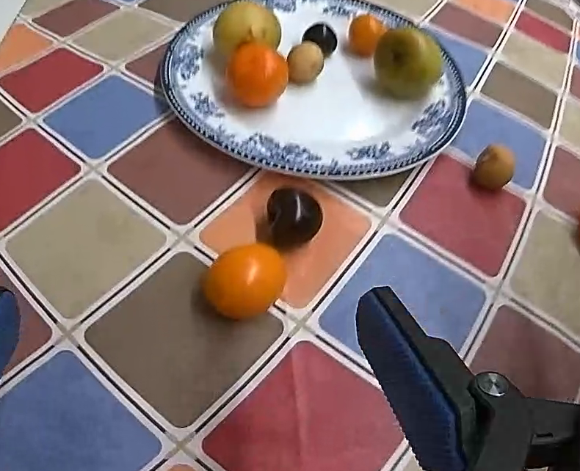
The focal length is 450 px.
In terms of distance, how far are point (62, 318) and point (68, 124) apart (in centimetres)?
14.2

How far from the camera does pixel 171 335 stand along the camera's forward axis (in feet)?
0.646

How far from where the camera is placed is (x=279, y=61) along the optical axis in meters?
0.265

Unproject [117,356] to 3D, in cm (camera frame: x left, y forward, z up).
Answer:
(7.4, 18.7, -5.7)

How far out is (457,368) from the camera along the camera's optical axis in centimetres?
8.5

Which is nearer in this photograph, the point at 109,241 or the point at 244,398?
the point at 244,398

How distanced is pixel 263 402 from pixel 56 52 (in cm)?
31.3

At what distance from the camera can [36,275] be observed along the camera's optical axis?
0.668 feet

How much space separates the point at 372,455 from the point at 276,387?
5.3cm

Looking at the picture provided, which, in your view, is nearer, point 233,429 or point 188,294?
point 233,429

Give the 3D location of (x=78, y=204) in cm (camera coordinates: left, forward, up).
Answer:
(11.7, 23.1, 1.6)

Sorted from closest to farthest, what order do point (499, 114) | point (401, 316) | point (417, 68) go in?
point (401, 316)
point (417, 68)
point (499, 114)

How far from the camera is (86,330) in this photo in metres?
0.192

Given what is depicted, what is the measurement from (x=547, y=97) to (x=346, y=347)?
28.1 cm

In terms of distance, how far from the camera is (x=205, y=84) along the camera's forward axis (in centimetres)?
28.4

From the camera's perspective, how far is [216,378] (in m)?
0.188

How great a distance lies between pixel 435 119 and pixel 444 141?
23 mm

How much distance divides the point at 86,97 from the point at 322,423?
0.843 feet

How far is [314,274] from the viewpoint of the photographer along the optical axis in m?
0.222

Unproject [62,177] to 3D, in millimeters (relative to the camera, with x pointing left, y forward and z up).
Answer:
(134, 241, 33)

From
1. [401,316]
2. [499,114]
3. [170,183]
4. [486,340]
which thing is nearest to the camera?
[401,316]

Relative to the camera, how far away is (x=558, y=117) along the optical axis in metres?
0.314

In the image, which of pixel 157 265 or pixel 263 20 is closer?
pixel 157 265
